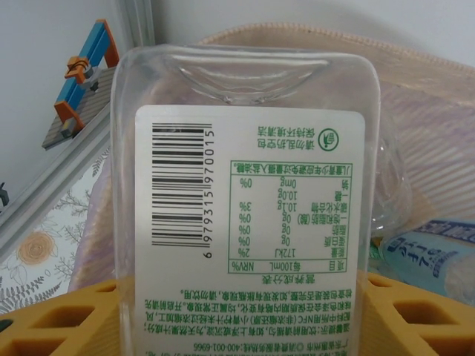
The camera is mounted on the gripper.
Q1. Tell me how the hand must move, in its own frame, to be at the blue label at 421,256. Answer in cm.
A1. Go 13.5 cm right, 7.2 cm down and 10.0 cm forward.

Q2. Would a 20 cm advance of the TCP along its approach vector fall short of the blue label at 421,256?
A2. No.

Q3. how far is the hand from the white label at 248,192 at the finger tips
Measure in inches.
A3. I estimate 1.7 in.

